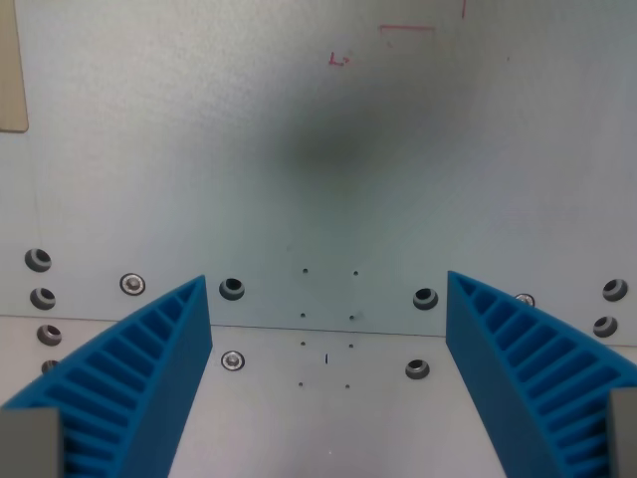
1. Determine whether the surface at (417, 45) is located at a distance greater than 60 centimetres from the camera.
no
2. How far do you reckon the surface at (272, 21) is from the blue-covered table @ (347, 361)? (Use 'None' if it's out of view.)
None
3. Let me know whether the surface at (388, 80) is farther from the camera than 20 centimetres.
yes
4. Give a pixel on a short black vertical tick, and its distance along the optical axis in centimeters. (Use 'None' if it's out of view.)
(326, 358), 58.4 centimetres
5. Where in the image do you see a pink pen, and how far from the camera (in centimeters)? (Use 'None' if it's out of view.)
None
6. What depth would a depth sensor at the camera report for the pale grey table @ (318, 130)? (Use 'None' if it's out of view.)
48.0 centimetres
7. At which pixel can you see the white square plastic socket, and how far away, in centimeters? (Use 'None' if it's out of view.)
None
